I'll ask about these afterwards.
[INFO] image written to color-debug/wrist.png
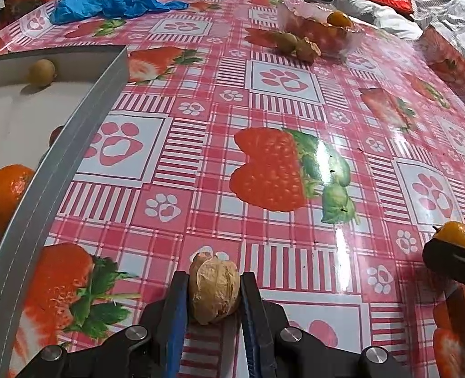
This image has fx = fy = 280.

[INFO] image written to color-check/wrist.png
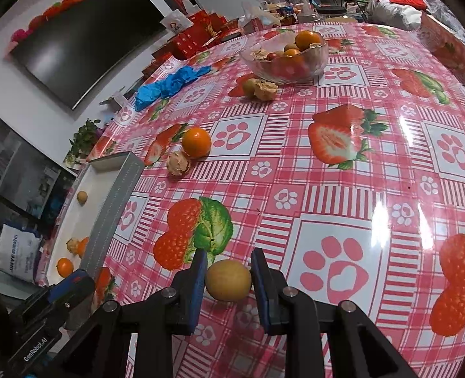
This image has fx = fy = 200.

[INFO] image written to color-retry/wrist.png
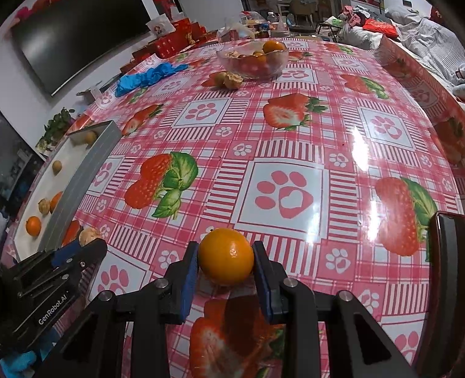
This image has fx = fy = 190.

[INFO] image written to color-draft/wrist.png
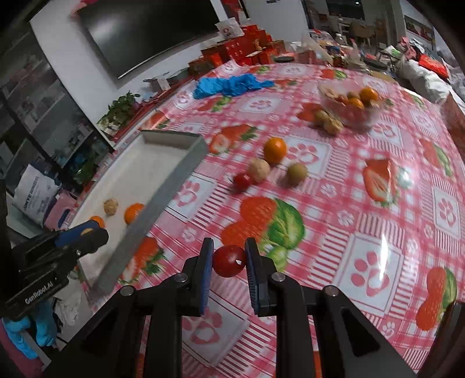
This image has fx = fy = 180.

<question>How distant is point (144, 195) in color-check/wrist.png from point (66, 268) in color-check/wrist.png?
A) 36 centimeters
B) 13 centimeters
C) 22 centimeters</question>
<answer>C</answer>
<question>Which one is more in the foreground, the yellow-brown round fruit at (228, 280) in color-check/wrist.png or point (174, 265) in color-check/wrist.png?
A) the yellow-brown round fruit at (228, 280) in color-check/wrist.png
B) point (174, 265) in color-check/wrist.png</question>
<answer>A</answer>
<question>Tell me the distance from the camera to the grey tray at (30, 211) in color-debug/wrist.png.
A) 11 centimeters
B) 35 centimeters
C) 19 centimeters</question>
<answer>A</answer>
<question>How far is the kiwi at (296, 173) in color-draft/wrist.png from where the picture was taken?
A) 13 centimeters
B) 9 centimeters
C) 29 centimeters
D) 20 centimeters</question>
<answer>D</answer>
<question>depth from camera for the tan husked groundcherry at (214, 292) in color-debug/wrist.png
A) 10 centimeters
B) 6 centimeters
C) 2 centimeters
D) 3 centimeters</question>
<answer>A</answer>
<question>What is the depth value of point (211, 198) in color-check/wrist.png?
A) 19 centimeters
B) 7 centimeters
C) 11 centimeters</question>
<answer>A</answer>
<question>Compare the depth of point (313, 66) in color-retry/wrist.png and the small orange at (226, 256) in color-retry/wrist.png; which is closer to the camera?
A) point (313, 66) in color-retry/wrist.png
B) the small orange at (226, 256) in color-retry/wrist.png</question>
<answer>B</answer>
